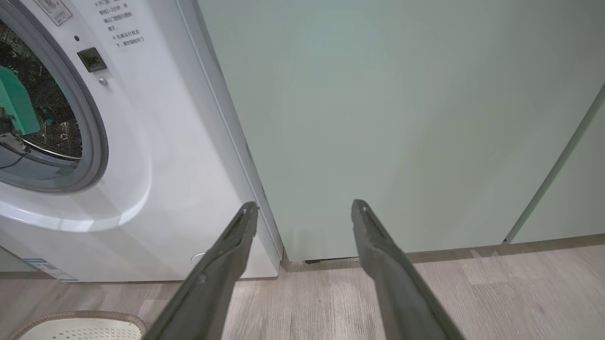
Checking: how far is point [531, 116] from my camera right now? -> 26 centimetres
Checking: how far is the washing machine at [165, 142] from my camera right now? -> 27 centimetres
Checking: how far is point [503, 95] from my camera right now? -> 24 centimetres
